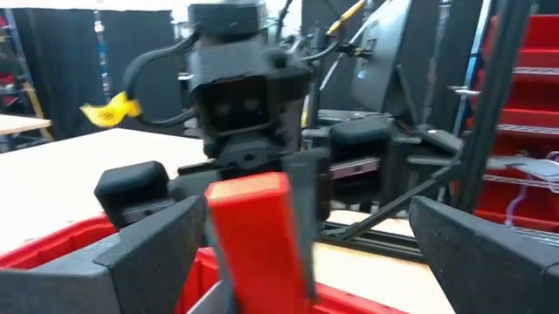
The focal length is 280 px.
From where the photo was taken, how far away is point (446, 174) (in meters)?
0.541

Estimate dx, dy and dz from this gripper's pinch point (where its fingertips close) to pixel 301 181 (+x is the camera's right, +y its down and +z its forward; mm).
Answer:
(0, -7, 43)

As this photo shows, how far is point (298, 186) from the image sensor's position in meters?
0.151

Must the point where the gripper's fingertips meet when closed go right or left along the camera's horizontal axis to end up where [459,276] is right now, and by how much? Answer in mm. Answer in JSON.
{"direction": "right", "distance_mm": 41}

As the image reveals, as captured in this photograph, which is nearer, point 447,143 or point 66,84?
point 447,143

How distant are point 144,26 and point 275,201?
140.22 inches

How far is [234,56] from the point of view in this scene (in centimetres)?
15.4

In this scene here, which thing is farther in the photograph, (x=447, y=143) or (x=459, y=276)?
(x=447, y=143)

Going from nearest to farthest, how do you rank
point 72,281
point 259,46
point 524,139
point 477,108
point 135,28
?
point 72,281, point 259,46, point 477,108, point 524,139, point 135,28

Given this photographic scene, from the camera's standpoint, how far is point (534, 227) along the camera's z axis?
1.666 metres

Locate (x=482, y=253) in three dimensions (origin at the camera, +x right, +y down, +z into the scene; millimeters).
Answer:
(52, 24, 73)

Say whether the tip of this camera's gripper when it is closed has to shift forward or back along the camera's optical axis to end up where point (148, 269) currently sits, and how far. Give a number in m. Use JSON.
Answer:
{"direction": "back", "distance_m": 0.039}

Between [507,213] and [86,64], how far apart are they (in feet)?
13.040

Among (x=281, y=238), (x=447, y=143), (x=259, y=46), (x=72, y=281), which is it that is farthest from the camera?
(x=447, y=143)

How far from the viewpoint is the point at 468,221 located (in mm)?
81

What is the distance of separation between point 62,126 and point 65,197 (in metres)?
3.124

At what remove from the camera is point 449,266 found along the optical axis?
0.085 m

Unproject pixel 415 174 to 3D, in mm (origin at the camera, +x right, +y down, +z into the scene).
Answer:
(542, 62, 1147)

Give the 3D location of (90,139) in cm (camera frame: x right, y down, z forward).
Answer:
(-85.9, -8.8, 125.7)

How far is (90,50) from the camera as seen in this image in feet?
9.843

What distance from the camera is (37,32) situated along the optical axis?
115.28 inches

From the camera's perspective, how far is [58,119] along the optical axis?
10.342 feet

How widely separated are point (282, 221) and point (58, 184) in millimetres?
976

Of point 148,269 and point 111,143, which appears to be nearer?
point 148,269

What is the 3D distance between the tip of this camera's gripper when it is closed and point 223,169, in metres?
0.079

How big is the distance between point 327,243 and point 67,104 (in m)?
3.597

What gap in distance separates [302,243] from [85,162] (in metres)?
1.110
